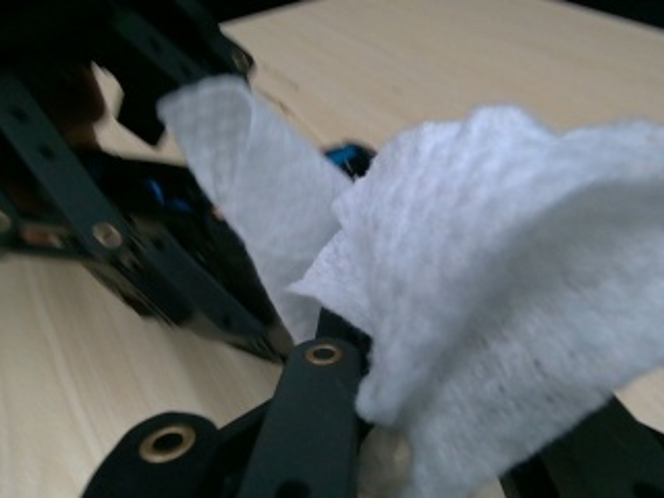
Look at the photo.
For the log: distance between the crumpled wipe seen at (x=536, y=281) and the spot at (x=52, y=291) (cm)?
23.4 cm
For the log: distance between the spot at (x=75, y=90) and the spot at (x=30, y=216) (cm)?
6.4 cm
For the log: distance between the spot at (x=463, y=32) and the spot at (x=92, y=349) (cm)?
40.1 cm
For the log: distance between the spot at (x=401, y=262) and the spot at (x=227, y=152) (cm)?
6.1 cm
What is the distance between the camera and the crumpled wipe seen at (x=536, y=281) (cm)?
Looks like 5.7 cm.
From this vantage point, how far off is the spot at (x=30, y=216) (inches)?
It's about 4.2 in away.
